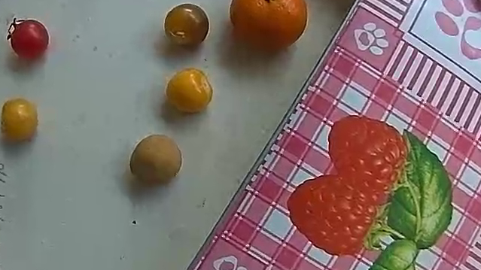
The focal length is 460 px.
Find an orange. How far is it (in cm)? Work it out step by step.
Location: (268, 9)
Opposite edges: (229, 12), (307, 12)
Size in pixels = 307 − 229 = 78 px
Physical size ≈ 3.8 cm
Depth = focal length × physical size ÷ size in pixels = 460 × 3.8 ÷ 78 = 22.4 cm
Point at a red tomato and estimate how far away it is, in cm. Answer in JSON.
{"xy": [30, 36], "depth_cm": 23.5}
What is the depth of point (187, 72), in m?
0.227
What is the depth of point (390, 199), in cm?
23.8
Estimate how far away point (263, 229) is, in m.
0.241
